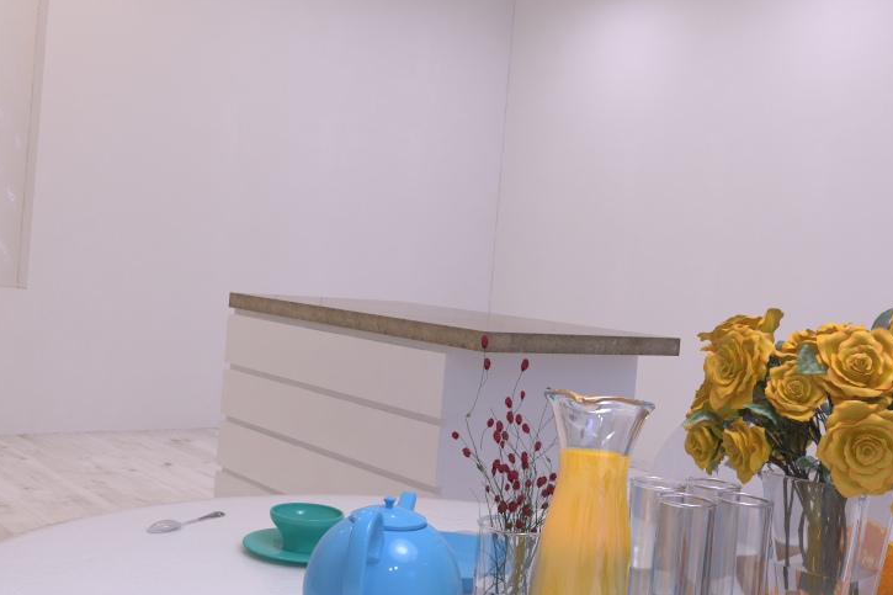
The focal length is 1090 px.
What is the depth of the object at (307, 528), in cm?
129.3
